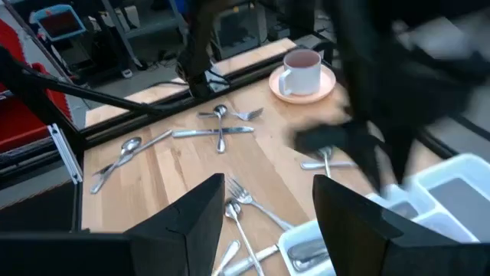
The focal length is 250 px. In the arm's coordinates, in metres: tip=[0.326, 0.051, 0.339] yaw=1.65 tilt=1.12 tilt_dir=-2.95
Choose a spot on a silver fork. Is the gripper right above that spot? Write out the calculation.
Silver fork: at (240, 194)
Where the gripper would land: below the image
Offset right in the image ≈ -0.101 m
Offset up in the image ≈ 0.201 m
Image right, in the arm's axes = (cos(yaw), sin(yaw)) = (cos(1.65), sin(1.65)) = (-0.079, 0.997)
Image up, in the arm's axes = (-sin(yaw), cos(yaw)) = (-0.997, -0.079)
Move = offset right × image right + offset up × image up = -0.101 × (-0.079, 0.997) + 0.201 × (-0.997, -0.079) = (-0.192, -0.117) m
Goal = tip + move = (0.326, 0.051) + (-0.192, -0.117) = (0.134, -0.066) m
Length of the move = √((-0.192)² + (-0.117)²) = 0.225 m
Lined up (within 0.02 m)? 0.225 ≥ 0.02, so no
